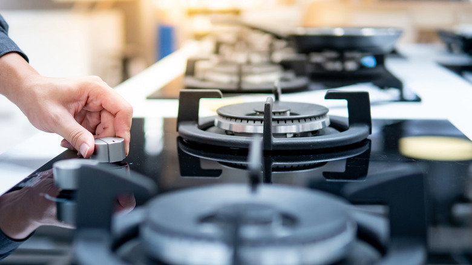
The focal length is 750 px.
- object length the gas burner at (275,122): 0.224 m
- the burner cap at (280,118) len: 0.131 m
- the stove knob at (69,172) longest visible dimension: 0.040 m
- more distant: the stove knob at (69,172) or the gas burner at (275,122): the gas burner
